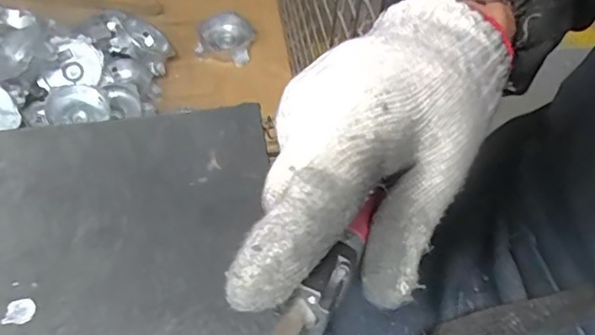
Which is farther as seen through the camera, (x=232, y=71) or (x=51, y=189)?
(x=232, y=71)

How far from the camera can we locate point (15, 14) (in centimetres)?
129.1

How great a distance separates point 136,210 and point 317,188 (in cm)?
18.5

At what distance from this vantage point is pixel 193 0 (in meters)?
1.516

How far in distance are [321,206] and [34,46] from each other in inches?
47.14

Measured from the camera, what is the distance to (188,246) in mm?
340

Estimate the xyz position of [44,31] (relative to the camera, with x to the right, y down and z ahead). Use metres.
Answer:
(-0.555, -0.297, 1.228)

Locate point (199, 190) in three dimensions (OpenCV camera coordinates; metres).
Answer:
(-0.064, 0.015, 0.366)

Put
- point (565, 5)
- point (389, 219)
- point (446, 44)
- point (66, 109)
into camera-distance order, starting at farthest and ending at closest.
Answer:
point (66, 109)
point (565, 5)
point (446, 44)
point (389, 219)

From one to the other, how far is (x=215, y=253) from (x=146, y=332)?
0.061 m

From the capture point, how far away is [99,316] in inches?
12.32

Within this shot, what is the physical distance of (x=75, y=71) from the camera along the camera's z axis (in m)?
1.217

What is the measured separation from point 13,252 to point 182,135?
0.130m

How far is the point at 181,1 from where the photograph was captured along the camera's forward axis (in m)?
1.531

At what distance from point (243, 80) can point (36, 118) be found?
0.471 metres

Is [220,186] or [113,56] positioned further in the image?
[113,56]

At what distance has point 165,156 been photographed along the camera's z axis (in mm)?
379

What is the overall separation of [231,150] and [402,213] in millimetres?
177

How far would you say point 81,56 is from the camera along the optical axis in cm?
123.7

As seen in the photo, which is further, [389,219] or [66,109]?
[66,109]

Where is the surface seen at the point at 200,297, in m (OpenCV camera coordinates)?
(-0.056, 0.075, 0.321)

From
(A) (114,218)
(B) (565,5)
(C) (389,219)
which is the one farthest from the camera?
(A) (114,218)

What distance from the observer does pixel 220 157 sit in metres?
0.380
